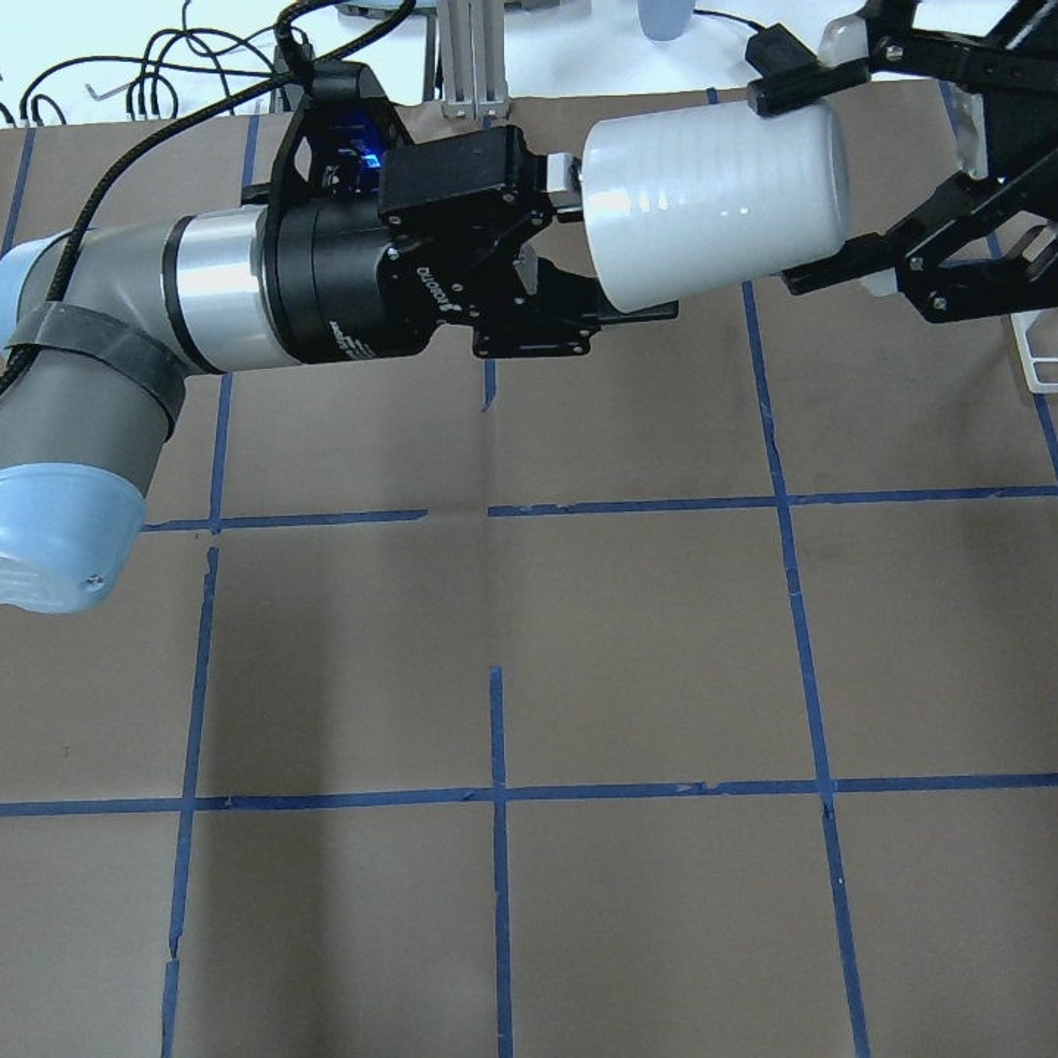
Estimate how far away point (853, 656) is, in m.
0.82
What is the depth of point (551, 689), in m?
0.82
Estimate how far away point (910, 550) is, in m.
0.85
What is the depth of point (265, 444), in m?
0.92
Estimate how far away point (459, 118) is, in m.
1.05
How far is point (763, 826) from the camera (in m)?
0.77
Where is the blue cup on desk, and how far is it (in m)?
(663, 21), 1.190 m
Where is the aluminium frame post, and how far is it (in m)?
(473, 40), 0.979 m
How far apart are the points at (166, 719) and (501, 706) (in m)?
0.27
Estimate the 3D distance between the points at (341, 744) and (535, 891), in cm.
18.5
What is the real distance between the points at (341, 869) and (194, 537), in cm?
31.2
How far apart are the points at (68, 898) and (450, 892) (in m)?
0.29
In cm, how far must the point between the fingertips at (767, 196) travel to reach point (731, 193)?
2.8
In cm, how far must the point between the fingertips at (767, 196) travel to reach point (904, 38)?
6.5
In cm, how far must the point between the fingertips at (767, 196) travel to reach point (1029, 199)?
8.7
